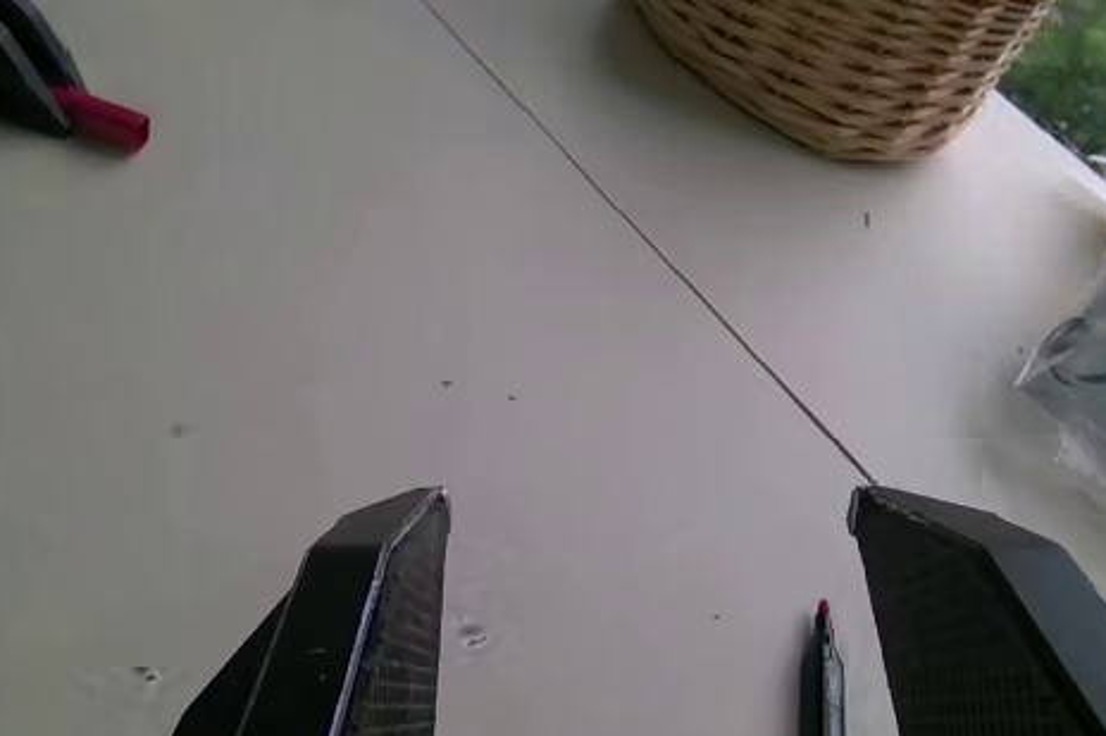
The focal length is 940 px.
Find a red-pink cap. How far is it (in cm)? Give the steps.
Pixel: (113, 125)
Edges: (58, 103), (146, 138)
Span in the image = sqrt((146 - 58)^2 + (138 - 103)^2) = 95 px
Real span: about 3.0 cm
Depth = focal length * real span / span in the image = 940 * 3.0 / 95 = 29.7 cm
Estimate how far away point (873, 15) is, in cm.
40.9
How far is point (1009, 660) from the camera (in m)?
0.069
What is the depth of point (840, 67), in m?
0.430
